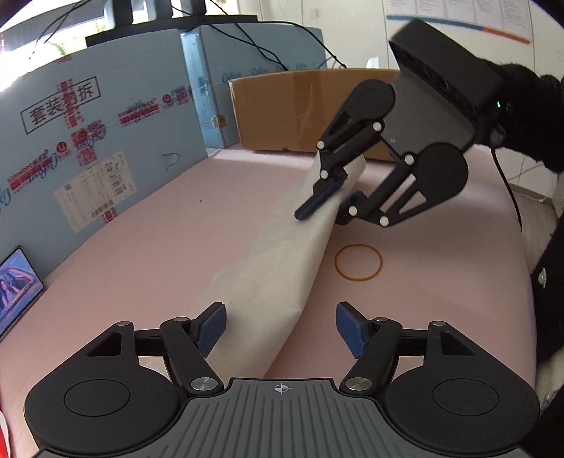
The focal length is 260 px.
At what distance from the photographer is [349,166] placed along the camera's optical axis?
0.756 ft

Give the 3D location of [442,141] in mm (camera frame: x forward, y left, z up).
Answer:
(158, -118, 76)

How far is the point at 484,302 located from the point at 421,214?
13.0 centimetres

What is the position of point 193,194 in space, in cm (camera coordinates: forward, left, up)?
(37.4, 13.4, 7.4)

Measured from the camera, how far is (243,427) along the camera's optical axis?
0.044 m

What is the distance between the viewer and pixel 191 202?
14.03 inches

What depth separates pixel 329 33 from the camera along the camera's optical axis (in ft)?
5.439

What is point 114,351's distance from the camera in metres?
0.075

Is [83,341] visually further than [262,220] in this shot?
No

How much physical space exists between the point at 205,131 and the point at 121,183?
249 mm

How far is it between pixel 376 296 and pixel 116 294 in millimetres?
247

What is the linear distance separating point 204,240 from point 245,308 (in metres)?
0.141

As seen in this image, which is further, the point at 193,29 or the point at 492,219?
the point at 193,29

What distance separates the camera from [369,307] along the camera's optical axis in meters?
0.185

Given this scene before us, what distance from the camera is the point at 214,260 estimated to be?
9.88 inches

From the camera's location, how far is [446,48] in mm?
100

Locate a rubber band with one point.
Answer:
(358,262)

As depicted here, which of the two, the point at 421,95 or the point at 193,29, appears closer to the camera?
the point at 421,95

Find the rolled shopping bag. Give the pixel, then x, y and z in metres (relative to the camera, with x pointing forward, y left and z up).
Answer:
(282, 268), at (0.188, 0.000, -0.017)
